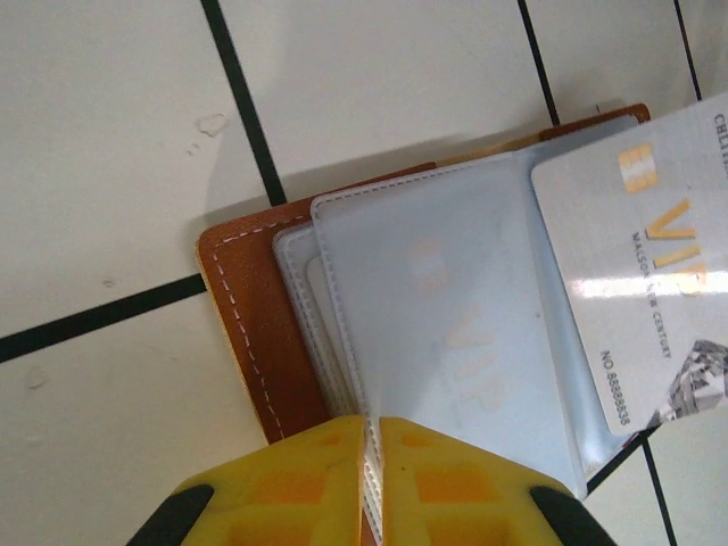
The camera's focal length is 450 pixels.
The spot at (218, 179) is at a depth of 9.2 centimeters.
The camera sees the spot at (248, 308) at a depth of 8.9 centimeters.
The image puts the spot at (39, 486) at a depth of 7.5 centimeters.
